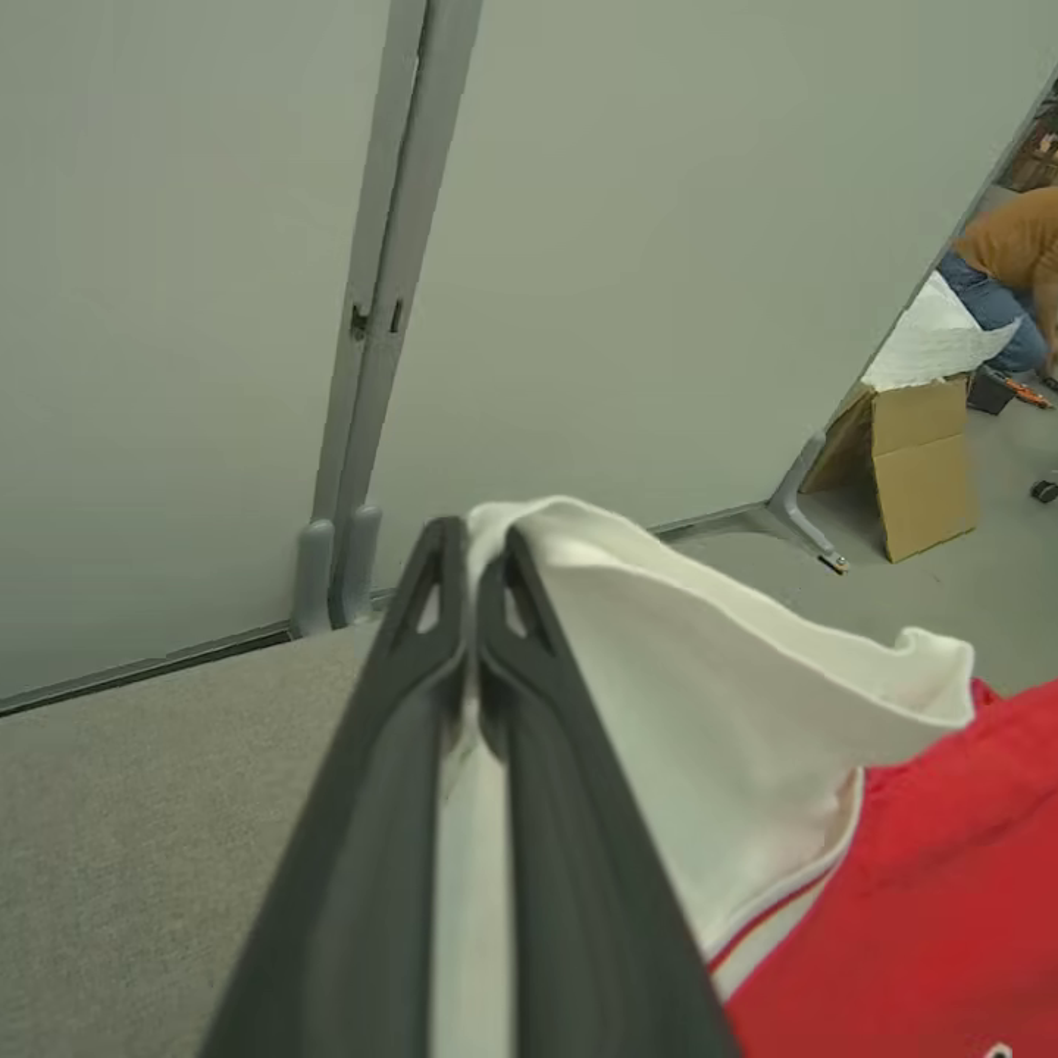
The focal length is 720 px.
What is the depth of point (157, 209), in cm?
43.0
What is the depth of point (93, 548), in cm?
56.9
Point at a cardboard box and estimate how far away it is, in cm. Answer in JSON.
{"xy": [895, 431], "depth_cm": 119.7}
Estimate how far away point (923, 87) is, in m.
0.694
